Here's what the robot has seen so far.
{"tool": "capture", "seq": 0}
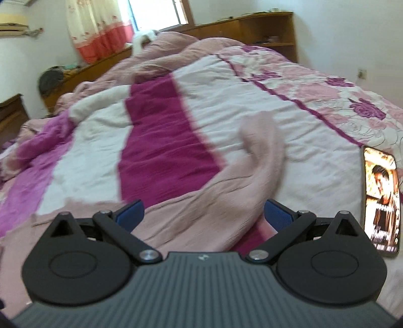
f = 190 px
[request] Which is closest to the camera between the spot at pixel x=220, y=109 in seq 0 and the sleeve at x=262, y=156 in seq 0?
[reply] sleeve at x=262, y=156 in seq 0
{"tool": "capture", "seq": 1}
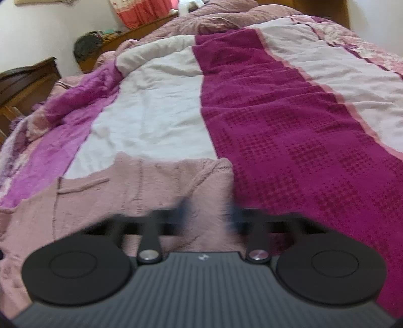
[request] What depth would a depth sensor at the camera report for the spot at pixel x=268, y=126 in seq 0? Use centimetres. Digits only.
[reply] 30.5
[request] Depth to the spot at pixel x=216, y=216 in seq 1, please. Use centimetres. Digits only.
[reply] 13.0
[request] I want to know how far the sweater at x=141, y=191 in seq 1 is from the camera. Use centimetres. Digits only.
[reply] 18.2
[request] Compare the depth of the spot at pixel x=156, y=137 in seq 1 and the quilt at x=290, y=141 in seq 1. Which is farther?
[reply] spot at pixel x=156, y=137 in seq 1
